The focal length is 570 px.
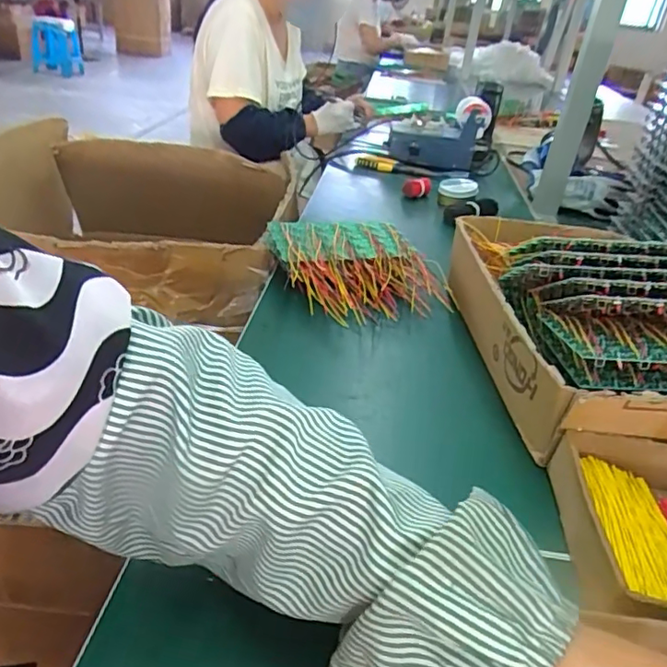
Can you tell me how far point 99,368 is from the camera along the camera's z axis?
24.4cm

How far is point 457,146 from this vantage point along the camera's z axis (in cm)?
119.1

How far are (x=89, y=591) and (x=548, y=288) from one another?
583 mm

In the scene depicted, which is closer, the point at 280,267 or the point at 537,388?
the point at 537,388

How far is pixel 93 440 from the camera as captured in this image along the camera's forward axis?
25.0 cm

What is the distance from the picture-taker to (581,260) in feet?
1.641

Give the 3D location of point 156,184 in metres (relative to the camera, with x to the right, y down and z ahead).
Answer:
(-0.362, -0.304, 1.179)

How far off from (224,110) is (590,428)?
4.051 feet

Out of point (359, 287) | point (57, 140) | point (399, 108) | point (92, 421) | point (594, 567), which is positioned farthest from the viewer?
point (399, 108)

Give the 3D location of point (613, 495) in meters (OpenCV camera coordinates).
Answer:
(0.207, 0.119, 0.418)

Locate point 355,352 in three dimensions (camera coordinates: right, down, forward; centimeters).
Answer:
(2.3, 2.0, 61.5)

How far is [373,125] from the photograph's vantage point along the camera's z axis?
57.71 inches

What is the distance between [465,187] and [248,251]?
0.514 metres

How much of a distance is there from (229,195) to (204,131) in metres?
0.411

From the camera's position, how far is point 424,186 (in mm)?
1067

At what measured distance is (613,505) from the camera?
40.7 cm

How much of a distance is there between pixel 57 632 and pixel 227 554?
46.2 centimetres

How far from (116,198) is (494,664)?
1.162 m

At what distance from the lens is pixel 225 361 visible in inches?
11.86

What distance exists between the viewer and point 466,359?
622mm

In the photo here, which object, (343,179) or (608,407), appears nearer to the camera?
(608,407)

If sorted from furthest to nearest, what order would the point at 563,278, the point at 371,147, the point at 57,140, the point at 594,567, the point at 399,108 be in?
the point at 399,108 > the point at 371,147 > the point at 57,140 > the point at 563,278 > the point at 594,567

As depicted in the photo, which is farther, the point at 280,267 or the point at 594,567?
the point at 280,267
